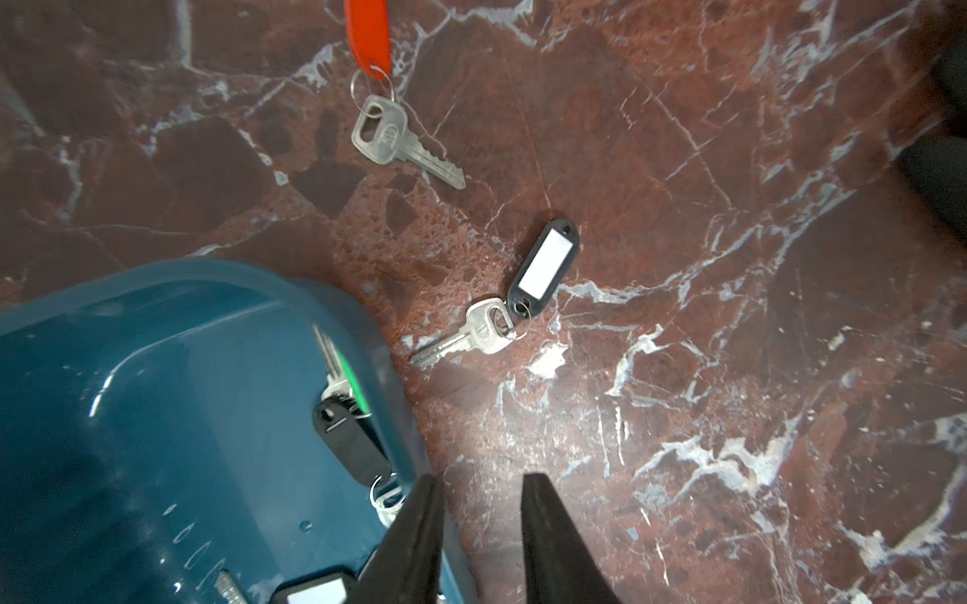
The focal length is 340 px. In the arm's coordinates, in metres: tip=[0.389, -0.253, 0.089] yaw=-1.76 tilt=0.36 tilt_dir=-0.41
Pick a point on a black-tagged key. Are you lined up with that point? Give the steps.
Black-tagged key: pixel (489, 327)
Going straight down, the gripper lands at: (469, 388)
Error right in the picture ≈ 0.010 m
Error up in the picture ≈ 0.029 m
Picture right, in the arm's axes = (cos(yaw), sin(yaw)) = (cos(-1.76), sin(-1.76)) = (-0.188, -0.982)
Picture up, in the arm's axes = (-sin(yaw), cos(yaw)) = (0.982, -0.188)
Move = error right × picture right + error up × picture up = 0.010 × (-0.188, -0.982) + 0.029 × (0.982, -0.188) = (0.027, -0.015) m
New position = tip + move = (0.389, -0.253) + (0.027, -0.015) = (0.416, -0.268) m
Length of the move = √(0.027² + (-0.015)²) = 0.031 m
Lined up (within 0.02 m)? 0.031 ≥ 0.02, so no
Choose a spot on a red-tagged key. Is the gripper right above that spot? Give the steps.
Red-tagged key: pixel (390, 138)
Going straight down, the gripper lands at: (469, 388)
Error right in the picture ≈ -0.034 m
Error up in the picture ≈ 0.111 m
Picture right, in the arm's axes = (cos(yaw), sin(yaw)) = (cos(-1.76), sin(-1.76)) = (-0.188, -0.982)
Picture up, in the arm's axes = (-sin(yaw), cos(yaw)) = (0.982, -0.188)
Move = error right × picture right + error up × picture up = -0.034 × (-0.188, -0.982) + 0.111 × (0.982, -0.188) = (0.115, 0.013) m
New position = tip + move = (0.389, -0.253) + (0.115, 0.013) = (0.504, -0.240) m
Length of the move = √(0.115² + 0.013²) = 0.116 m
Lined up (within 0.02 m)? 0.116 ≥ 0.02, so no
